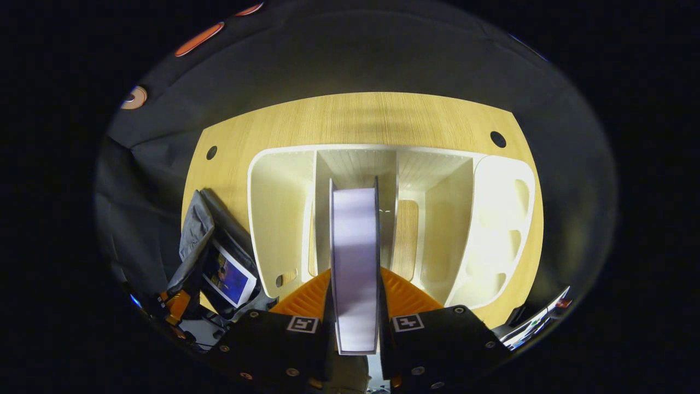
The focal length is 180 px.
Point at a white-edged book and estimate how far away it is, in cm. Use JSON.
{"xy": [355, 245], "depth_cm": 11.9}
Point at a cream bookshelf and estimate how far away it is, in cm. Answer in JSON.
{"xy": [273, 219], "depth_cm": 23.8}
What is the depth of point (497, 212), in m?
0.146
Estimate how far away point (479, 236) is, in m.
0.151
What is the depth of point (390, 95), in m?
0.361
